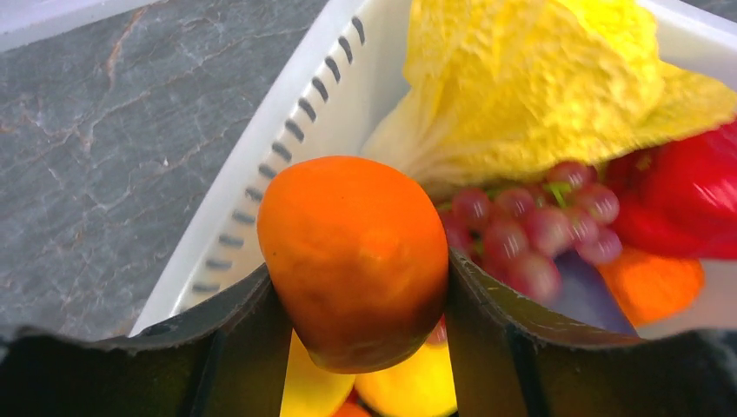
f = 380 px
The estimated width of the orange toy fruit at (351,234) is 2.1 inches.
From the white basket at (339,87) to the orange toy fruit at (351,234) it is 4.5 inches.
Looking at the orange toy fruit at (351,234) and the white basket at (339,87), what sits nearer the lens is the orange toy fruit.
